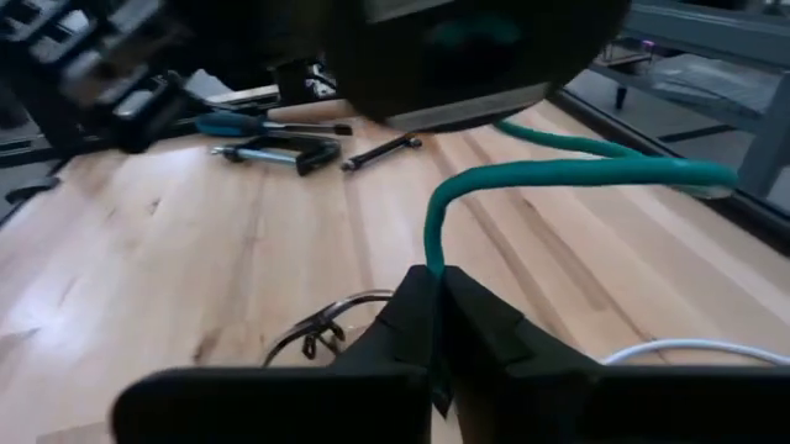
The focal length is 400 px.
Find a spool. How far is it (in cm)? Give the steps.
Position in the image: (442, 63)
Opposite edges: (328, 65), (585, 65)
Apparent span = 585 − 328 = 257 px
Physical span ≈ 5.7 cm
Depth = focal length × physical span ÷ apparent span = 400 × 5.7 ÷ 257 = 8.9 cm
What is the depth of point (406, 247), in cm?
36.0
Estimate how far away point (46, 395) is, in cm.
27.8
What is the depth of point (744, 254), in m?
0.304
